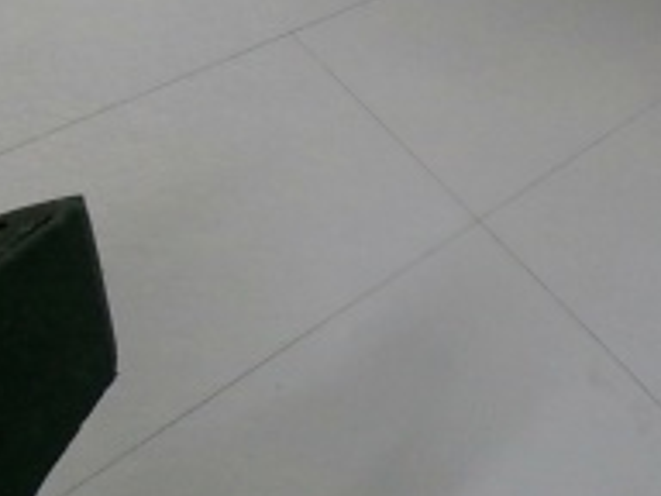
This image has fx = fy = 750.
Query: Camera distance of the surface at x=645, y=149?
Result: 243 mm
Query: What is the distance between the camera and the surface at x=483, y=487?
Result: 176 mm
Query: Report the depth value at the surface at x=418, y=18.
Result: 268 mm
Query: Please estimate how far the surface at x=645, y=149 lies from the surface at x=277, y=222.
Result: 127 mm
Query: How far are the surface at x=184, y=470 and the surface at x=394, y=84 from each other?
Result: 140 mm
